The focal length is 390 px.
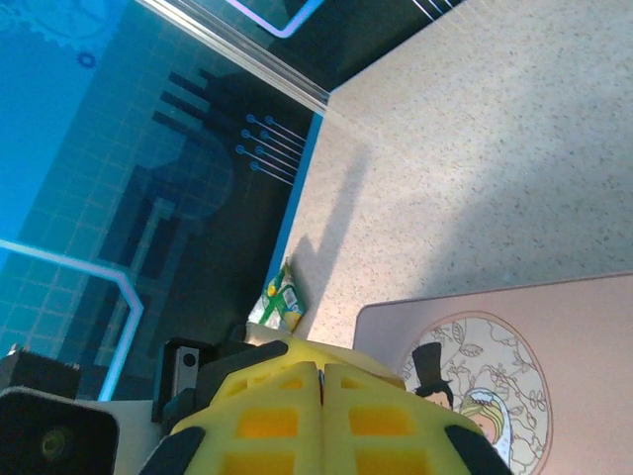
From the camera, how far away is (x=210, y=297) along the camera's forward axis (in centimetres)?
73.5

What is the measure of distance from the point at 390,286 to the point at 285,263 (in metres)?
0.26

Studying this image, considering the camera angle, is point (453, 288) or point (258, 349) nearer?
point (258, 349)

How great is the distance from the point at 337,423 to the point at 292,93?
870 mm

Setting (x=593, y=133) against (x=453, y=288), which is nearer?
(x=593, y=133)

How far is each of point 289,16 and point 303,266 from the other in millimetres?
460

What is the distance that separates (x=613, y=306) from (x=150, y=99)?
74.2 cm

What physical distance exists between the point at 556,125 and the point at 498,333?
234mm

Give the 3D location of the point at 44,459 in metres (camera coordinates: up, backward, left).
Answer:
(-0.061, -0.107, 0.076)

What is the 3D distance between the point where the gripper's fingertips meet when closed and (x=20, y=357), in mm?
89

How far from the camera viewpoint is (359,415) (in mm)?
71

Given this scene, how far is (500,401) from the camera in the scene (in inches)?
9.14

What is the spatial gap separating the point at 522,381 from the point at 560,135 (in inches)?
9.78

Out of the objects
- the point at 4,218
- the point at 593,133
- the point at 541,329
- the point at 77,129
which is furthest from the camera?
the point at 77,129

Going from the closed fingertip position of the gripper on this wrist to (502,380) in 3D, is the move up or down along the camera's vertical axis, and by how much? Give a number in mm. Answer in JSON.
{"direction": "down", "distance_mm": 51}

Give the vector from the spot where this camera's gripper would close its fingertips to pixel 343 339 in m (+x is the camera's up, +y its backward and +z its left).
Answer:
(-0.095, -0.418, -0.033)

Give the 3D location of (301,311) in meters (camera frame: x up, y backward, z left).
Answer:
(-0.108, -0.600, 0.026)

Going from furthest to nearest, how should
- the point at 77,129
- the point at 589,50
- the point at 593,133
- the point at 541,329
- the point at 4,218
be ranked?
1. the point at 77,129
2. the point at 4,218
3. the point at 589,50
4. the point at 593,133
5. the point at 541,329

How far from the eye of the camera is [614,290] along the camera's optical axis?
20.5cm

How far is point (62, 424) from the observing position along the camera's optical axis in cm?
11.5

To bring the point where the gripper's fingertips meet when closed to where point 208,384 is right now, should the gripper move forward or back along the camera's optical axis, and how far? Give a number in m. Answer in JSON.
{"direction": "forward", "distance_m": 0.045}

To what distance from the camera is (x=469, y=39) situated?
0.52 m

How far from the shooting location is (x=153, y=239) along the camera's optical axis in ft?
2.26

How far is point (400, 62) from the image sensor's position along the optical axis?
0.65 meters

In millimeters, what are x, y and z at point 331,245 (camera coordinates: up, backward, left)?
(-7, -617, -22)

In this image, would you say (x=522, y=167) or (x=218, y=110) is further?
(x=218, y=110)

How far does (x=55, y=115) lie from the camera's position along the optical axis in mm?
623
